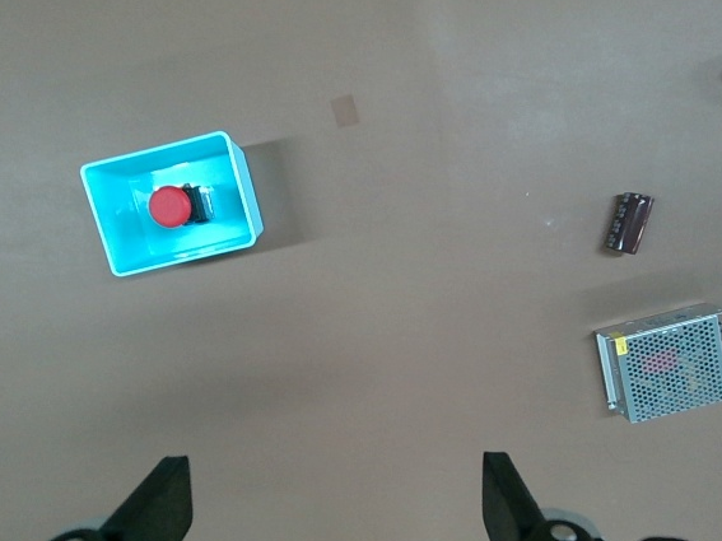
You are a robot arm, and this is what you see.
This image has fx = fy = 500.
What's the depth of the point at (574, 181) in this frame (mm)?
519mm.
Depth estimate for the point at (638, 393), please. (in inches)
20.3in.
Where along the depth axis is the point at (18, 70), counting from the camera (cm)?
52.0cm.
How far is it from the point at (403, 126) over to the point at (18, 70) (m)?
0.404m.
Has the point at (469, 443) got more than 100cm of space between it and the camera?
Nope.
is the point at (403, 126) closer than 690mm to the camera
Yep.
